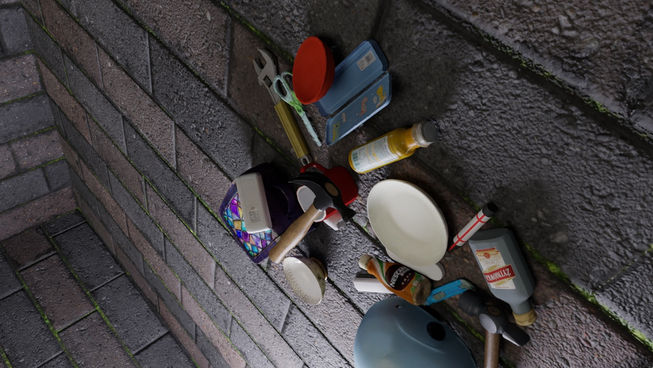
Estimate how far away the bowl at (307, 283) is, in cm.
121.7
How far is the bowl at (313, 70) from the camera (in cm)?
86.6
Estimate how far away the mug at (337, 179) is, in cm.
97.6
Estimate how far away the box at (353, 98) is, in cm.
85.1
